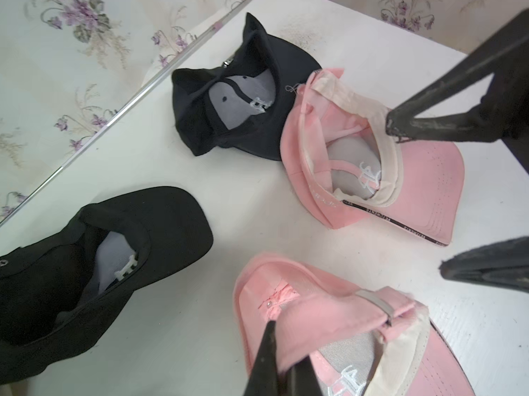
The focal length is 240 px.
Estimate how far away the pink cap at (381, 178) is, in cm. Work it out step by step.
True size ≈ 25.9 cm
Edge pixels: (288, 116), (453, 226)
Size in the image = √((453 − 288)² + (226 − 116)²) = 198 px
Depth = focal length × true size ÷ size in the image = 240 × 25.9 ÷ 198 = 31.4 cm
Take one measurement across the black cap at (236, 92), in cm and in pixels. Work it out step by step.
True size ≈ 18.6 cm
Edge pixels: (212, 148), (264, 30)
Size in the image = √((264 − 212)² + (148 − 30)²) = 129 px
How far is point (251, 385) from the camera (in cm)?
6.4
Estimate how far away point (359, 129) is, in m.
0.360
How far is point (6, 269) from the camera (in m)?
0.289
